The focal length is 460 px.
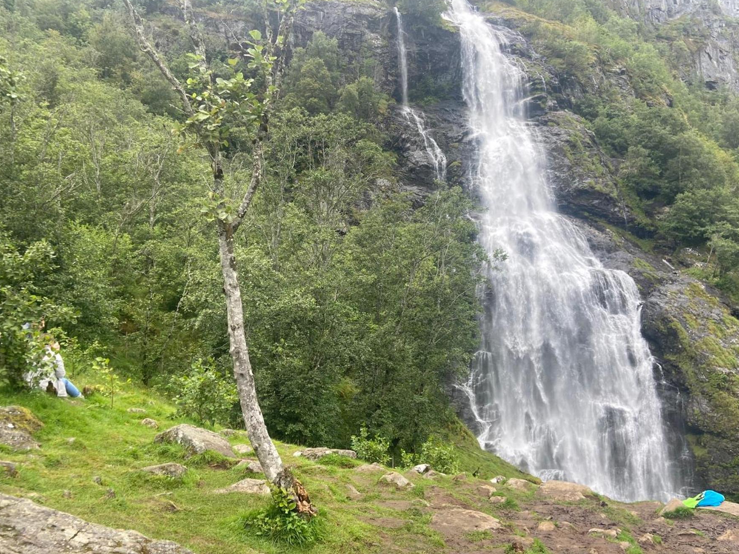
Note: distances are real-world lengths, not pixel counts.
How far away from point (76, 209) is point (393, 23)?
1888 inches

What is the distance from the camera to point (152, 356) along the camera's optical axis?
2014 centimetres

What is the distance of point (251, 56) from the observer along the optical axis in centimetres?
696

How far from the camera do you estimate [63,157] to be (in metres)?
22.9

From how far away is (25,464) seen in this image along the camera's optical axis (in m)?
6.70

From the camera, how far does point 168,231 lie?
2643cm

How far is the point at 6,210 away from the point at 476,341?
73.3 feet

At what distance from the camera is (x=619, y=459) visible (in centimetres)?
2876

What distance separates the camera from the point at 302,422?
17.5 metres

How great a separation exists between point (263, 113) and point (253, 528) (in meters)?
6.38

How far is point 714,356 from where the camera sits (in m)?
31.1

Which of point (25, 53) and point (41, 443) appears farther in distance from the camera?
point (25, 53)

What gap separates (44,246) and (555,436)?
2920 cm

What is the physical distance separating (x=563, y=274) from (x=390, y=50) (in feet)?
120

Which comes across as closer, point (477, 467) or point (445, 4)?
point (477, 467)

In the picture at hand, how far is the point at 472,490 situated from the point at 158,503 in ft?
28.5

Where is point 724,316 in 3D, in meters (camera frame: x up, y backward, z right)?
(-3.07, -34.65, 27.71)

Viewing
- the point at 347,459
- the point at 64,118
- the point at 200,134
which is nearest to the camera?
the point at 200,134

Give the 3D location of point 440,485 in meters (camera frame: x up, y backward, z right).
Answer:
(-5.67, -12.32, 1.95)

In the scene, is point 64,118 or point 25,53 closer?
point 64,118

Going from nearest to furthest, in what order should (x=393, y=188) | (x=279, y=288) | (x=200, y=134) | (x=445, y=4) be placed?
(x=200, y=134), (x=279, y=288), (x=393, y=188), (x=445, y=4)

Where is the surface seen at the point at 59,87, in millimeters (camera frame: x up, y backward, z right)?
(13312, -32754, -21701)

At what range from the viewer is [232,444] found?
11494 millimetres
